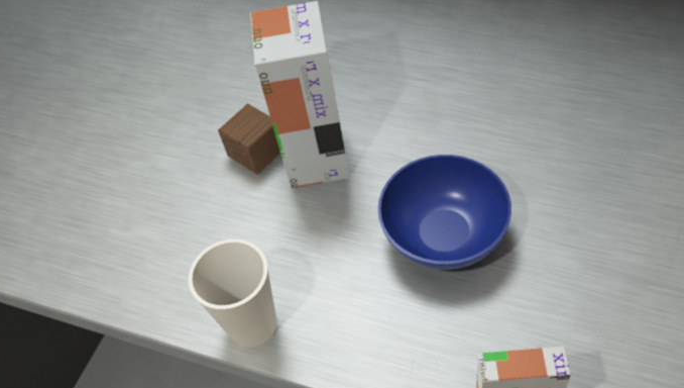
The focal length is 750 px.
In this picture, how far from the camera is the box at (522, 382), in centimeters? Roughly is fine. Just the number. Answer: 60
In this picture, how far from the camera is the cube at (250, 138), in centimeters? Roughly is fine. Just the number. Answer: 84
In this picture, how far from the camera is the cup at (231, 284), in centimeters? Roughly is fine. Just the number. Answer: 74
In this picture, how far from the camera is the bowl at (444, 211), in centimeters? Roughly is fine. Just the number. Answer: 81
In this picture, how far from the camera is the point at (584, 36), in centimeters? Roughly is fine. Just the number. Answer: 94
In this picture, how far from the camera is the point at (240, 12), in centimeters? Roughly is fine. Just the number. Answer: 105
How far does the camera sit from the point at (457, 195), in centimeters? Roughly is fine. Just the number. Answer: 81
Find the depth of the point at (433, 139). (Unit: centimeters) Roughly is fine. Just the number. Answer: 87
